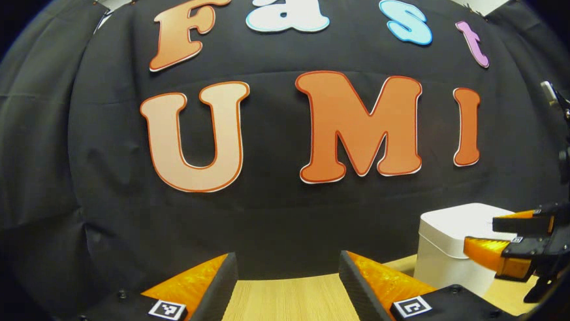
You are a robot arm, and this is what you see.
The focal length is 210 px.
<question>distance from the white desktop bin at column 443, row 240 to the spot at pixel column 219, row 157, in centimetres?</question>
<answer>30.4cm</answer>
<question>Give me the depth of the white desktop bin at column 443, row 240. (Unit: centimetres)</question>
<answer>17.0cm</answer>
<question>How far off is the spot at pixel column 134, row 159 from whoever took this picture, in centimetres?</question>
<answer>26.4cm</answer>
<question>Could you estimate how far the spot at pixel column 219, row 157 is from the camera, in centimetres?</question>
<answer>27.0cm</answer>
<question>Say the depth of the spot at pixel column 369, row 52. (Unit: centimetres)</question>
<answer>26.2cm</answer>
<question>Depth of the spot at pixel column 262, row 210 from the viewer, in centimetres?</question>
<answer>29.0cm</answer>
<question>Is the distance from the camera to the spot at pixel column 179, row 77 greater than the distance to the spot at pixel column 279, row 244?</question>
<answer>No</answer>
